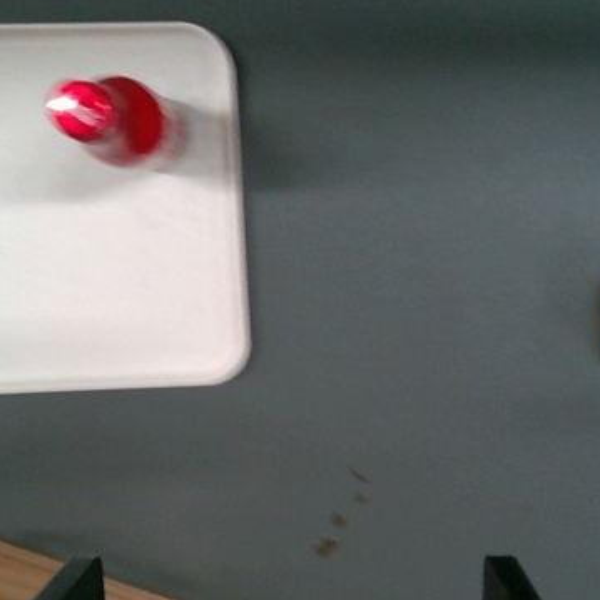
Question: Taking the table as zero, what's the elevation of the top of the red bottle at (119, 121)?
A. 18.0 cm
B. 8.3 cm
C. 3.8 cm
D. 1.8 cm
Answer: A. 18.0 cm

